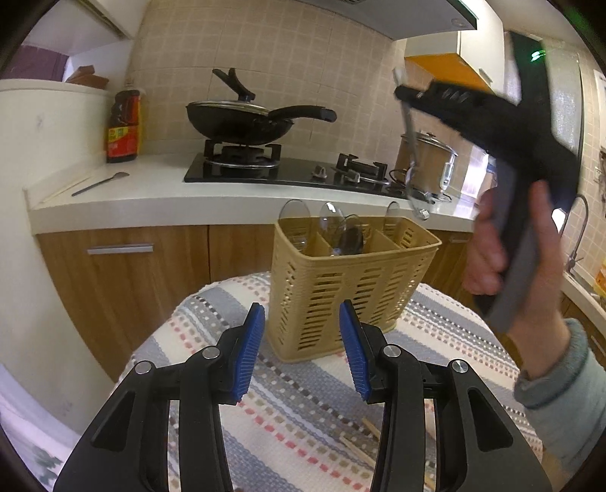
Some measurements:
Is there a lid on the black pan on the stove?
Yes, it has a lid.
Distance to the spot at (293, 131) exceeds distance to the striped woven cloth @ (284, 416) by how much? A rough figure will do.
approx. 28 in
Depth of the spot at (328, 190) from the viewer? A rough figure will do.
approx. 19 in
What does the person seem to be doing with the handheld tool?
Moving utensils at the slotted holder
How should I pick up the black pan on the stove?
Grip it firmly by its long handle and keep it level so the lid doesn't slide off.
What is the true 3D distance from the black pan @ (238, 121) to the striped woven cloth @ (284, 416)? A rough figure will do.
approx. 22 in
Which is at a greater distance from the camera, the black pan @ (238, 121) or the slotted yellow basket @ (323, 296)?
the black pan
